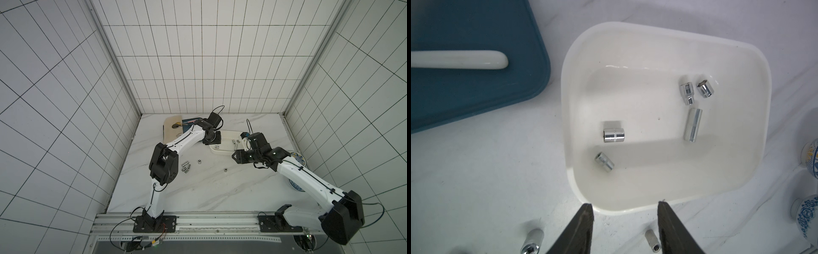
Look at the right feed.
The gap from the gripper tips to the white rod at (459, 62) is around 0.183 m.
